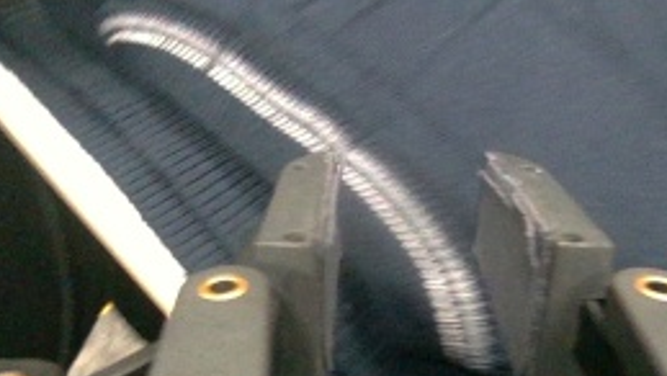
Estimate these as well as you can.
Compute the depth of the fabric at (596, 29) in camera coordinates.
Maybe 0.230 m.

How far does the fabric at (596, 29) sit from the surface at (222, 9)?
It comes to 0.154 m.

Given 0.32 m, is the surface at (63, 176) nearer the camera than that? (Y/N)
Y

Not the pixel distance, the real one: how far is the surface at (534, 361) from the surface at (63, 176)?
Roughly 0.155 m.

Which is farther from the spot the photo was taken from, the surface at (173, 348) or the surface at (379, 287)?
The surface at (379, 287) is farther.

